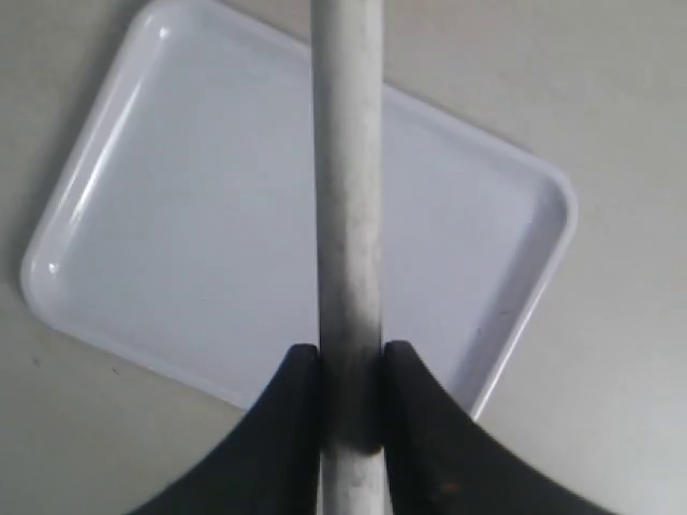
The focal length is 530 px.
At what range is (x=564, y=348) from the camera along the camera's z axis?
1.009 ft

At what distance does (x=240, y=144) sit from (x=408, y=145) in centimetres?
9.1

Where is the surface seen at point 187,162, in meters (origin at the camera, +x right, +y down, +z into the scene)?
(-0.084, -0.040, 0.288)

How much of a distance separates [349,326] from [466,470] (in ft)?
0.124

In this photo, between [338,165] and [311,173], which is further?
[311,173]

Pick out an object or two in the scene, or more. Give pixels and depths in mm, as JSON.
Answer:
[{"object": "tray", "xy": [194, 225], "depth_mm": 290}]

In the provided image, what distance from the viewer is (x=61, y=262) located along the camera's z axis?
0.289 metres

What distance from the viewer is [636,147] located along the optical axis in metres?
0.300

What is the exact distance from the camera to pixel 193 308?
0.966ft

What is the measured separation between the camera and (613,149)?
300 mm

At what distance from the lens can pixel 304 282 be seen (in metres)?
0.295

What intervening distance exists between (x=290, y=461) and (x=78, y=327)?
25.6cm

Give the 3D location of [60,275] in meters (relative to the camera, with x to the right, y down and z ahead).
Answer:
(-0.152, 0.021, 0.289)

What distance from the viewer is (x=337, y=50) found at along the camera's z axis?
9.5 cm

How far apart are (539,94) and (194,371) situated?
24.7 centimetres

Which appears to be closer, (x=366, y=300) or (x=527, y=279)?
(x=366, y=300)

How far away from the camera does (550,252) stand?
29.3 cm

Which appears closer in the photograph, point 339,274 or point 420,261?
point 339,274
